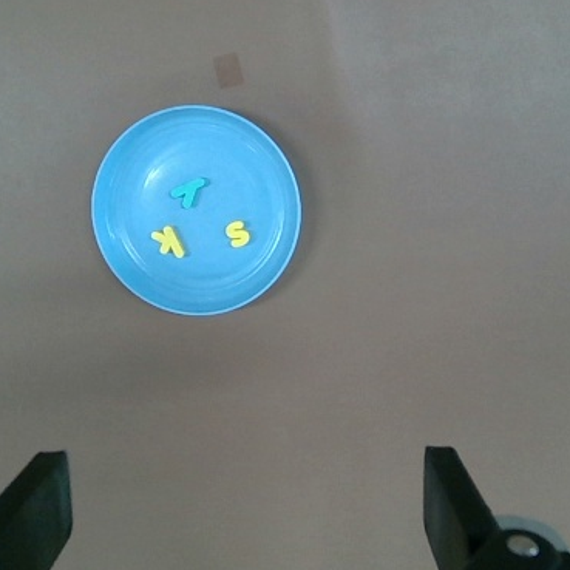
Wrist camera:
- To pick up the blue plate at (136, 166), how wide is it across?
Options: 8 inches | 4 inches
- 8 inches
